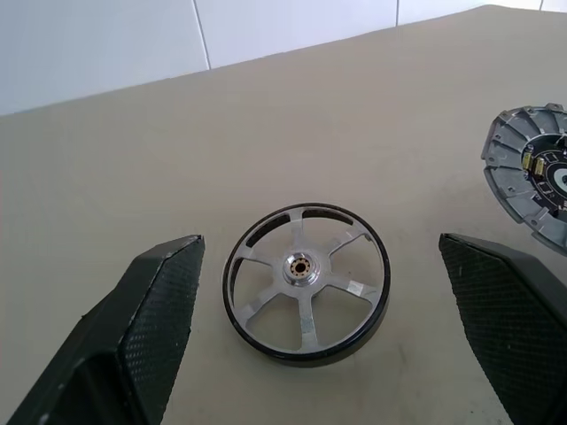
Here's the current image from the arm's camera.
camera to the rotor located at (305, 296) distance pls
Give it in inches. 6.2 inches
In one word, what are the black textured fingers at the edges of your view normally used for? Gripping
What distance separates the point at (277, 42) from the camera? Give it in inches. 22.9 inches
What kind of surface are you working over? A plain grey-beige tabletop
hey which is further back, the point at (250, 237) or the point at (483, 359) the point at (250, 237)
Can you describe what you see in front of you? A round, silver, spoked part with a black rim lies between two black textured gripper fingers. At the right edge, partly out of view, is another round grey part with segments around its outside. Both rest on a plain surface with a pale panelled background behind it.
